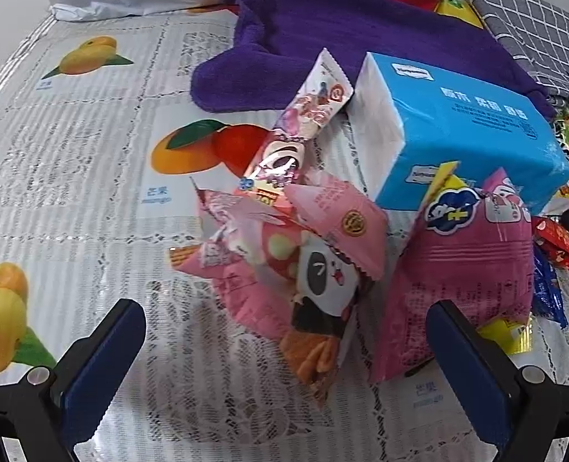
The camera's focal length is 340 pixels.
Prompt: What is the distance between the point at x=247, y=441 and the point at x=323, y=28, measured point to point? (in cm) Reply in plain English.
Response: Close to 36.4 centimeters.

Prompt: How far apart, point to point, are the point at x=37, y=91 and the point at x=84, y=250? (in cm) Reply in plain English.
Response: About 17.1 centimeters apart.

Prompt: Any idea how far the point at x=281, y=20 is from the point at x=275, y=27? (in cm) Reply in plain English.
Response: Looks like 2.2 centimeters.

Prompt: How far away from the viewer does the point at x=323, y=28 sit? (in cm) Reply in plain English.
Response: Somewhere near 31.6 centimeters.

Prompt: distance camera the point at x=37, y=91
(in cm) Reply in plain English.
Response: It's roughly 21.1 centimeters from the lens.

Prompt: Compare the depth of the point at x=247, y=441 and the point at x=275, y=27. Which is farther? Reply in plain English.
Response: I'd go with the point at x=275, y=27.

Prompt: Give the depth of the point at x=84, y=250 relative to the camera. (in cm) Reply in plain English.
Response: Close to 15.3 centimeters.

